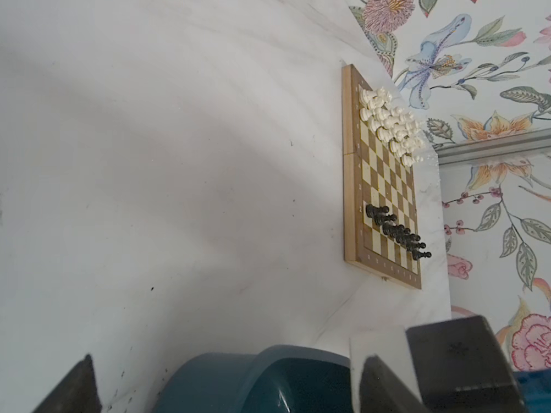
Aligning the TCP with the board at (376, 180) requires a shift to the right.
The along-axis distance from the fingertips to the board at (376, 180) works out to 36.6 centimeters.
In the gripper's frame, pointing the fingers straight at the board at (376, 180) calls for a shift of 19.7 centimeters right and 14.1 centimeters down.
